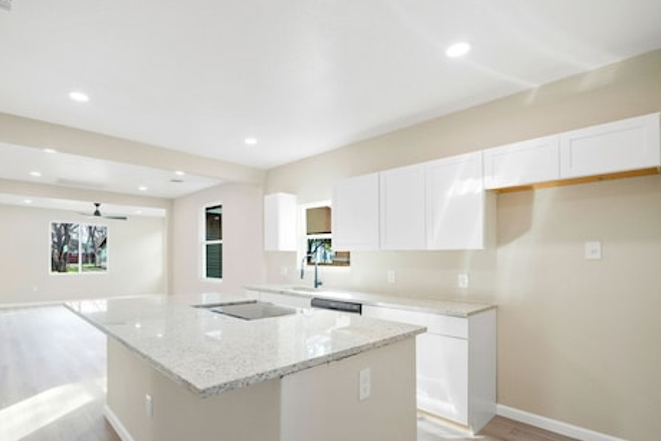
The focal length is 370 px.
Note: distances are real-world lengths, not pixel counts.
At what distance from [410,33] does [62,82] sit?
2.43 meters

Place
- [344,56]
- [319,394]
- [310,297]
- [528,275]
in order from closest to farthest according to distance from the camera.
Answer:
[319,394]
[344,56]
[528,275]
[310,297]

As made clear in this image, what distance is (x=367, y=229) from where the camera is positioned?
367 cm

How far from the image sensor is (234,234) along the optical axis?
19.6 feet

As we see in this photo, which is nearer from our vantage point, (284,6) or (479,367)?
(284,6)

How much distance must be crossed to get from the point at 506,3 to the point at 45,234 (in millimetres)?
9788

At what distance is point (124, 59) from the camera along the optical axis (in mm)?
2350

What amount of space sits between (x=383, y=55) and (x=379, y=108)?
0.86m

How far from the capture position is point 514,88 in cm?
303

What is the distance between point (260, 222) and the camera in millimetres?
5388

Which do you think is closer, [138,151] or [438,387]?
[438,387]

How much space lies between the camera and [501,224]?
3098mm

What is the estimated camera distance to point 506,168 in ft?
9.40

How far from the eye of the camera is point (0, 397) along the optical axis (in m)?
2.80

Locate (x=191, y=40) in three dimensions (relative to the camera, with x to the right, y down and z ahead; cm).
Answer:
(-84, -106, 220)

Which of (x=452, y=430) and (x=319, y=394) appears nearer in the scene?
(x=319, y=394)

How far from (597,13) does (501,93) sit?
0.91 meters

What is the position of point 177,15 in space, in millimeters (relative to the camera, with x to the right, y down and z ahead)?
(-828, -1083, 1970)

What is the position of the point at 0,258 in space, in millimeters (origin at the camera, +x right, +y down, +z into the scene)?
(-7340, 842, 7310)

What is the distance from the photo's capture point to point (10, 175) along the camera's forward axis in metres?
5.55

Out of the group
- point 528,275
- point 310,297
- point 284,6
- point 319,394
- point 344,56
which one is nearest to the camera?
point 319,394

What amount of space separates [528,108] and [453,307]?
1614mm

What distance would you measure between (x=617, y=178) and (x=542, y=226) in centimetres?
51
